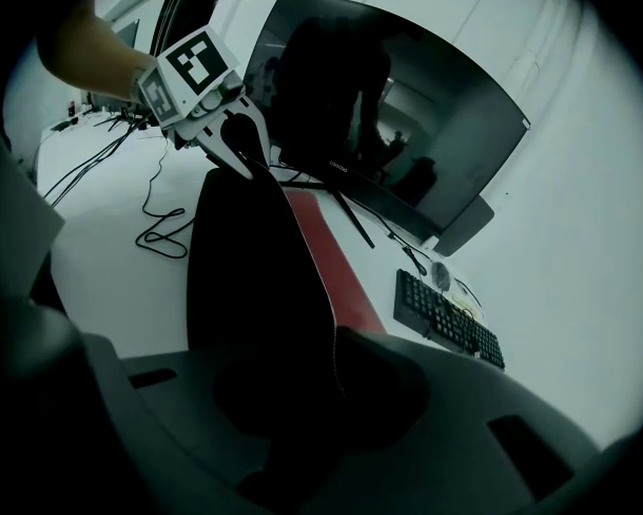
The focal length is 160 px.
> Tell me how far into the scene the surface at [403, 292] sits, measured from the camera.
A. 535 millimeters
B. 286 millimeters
B
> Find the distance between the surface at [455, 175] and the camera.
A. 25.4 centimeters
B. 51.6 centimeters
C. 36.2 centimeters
A
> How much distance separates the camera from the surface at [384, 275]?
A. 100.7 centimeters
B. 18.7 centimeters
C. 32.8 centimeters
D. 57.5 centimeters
C
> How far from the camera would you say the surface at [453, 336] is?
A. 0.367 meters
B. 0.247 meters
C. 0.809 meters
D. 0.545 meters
B
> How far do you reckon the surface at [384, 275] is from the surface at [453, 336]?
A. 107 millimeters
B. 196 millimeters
B
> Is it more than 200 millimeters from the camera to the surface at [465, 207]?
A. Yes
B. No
A
